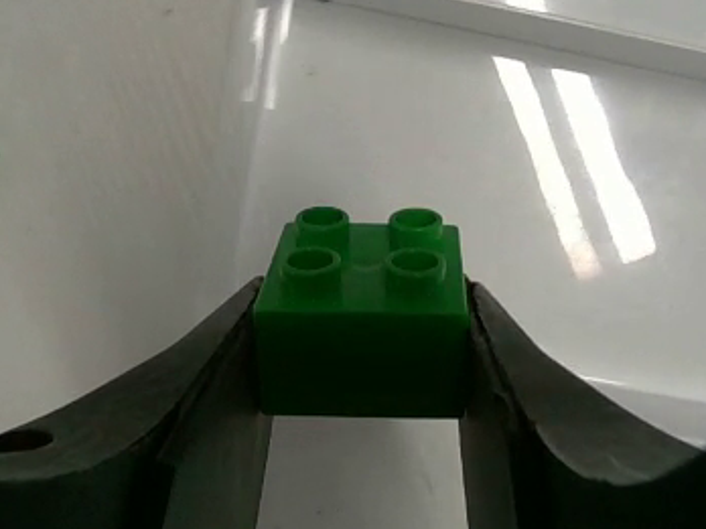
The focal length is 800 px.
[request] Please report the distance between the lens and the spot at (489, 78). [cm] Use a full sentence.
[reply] The range from the camera to the spot at (489, 78) is 24.2 cm.
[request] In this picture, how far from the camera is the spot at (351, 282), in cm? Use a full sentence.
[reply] The z-distance from the camera to the spot at (351, 282) is 12.6 cm.
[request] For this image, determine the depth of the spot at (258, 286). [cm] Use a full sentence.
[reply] In this image, the depth of the spot at (258, 286) is roughly 14.0 cm.
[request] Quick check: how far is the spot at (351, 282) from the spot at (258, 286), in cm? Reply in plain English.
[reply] Straight-line distance, the spot at (351, 282) to the spot at (258, 286): 2.2 cm.
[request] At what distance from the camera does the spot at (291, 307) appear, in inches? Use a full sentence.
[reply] The depth of the spot at (291, 307) is 4.7 in.
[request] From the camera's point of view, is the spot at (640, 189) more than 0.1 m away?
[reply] Yes
